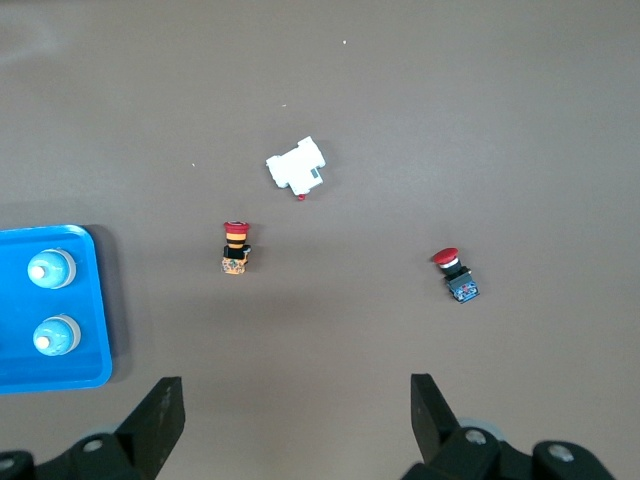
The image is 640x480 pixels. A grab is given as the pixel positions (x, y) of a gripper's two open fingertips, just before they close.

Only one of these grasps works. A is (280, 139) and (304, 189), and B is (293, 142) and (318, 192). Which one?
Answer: B

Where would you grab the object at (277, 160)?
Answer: [[292, 146], [317, 194]]

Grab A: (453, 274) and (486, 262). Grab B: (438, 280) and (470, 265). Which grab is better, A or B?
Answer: B

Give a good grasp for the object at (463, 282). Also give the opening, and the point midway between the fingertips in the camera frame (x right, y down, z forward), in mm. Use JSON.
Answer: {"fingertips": [[437, 281], [472, 265]], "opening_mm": 58, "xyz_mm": [202, 49, 590]}

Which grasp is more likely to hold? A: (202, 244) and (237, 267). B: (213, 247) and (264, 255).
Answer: B

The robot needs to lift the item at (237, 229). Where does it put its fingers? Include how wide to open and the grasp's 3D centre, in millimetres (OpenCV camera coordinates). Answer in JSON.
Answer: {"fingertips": [[220, 244], [257, 250]], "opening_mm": 58, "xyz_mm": [-129, 9, 602]}

